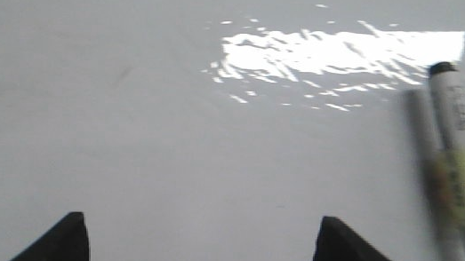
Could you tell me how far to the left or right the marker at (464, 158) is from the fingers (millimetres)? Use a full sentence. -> The lateral move that lines the hand up with the marker at (464, 158) is 138 mm to the right.
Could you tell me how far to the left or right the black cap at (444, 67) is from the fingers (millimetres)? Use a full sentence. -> The lateral move that lines the hand up with the black cap at (444, 67) is 139 mm to the right.
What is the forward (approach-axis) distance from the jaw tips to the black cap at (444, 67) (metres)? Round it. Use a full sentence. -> The remaining forward travel before the fingers are even with the black cap at (444, 67) is 0.15 m.
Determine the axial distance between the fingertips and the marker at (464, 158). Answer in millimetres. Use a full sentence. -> Counting only the direction the gripper points, the marker at (464, 158) is ahead of the jaw tips by 110 mm.
